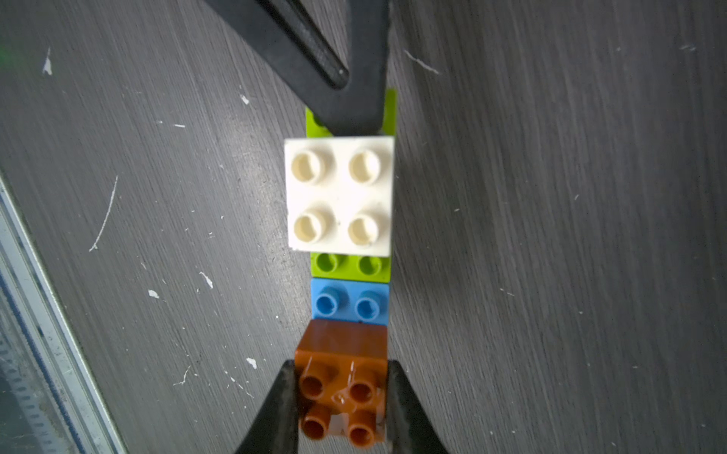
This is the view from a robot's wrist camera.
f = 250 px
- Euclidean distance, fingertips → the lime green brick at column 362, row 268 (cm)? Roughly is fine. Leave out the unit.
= 4
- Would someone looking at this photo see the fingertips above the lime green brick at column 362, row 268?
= no
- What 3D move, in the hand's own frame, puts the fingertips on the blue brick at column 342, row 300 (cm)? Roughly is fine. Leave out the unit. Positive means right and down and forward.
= (-1, -2, 1)
